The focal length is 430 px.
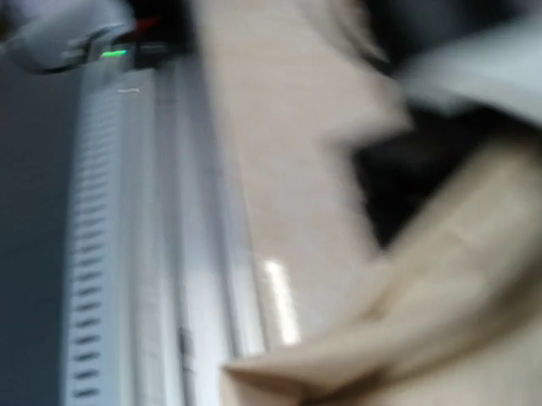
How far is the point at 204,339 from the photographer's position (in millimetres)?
216

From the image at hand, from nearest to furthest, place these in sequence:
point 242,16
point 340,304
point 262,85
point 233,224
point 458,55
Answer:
point 458,55 < point 340,304 < point 233,224 < point 262,85 < point 242,16

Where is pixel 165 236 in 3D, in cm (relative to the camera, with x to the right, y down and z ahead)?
(-6.2, 2.0, 26.1)

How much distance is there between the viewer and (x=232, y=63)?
32.6cm

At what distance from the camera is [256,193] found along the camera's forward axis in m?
0.25

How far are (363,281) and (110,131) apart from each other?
0.802 feet

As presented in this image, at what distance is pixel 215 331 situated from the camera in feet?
0.71

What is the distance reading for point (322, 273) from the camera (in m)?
0.21

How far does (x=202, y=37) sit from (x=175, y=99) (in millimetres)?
74

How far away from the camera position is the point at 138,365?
0.22 m

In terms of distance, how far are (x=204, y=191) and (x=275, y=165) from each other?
0.05 metres

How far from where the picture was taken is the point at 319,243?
8.64 inches

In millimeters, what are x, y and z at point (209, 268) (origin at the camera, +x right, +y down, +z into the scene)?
(-32, 36, 237)

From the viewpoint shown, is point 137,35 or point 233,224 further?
point 137,35

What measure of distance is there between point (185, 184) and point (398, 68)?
0.18 m

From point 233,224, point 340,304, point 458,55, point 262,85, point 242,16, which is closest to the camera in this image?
point 458,55

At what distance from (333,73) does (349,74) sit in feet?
0.04

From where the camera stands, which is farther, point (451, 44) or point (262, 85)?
point (262, 85)

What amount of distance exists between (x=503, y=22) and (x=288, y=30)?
24.0 cm

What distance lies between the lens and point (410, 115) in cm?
12.3

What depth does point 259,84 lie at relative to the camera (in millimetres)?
300

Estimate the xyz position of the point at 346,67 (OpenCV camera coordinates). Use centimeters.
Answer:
(5.3, -9.0, 27.7)

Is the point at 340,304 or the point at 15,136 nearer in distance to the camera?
the point at 340,304
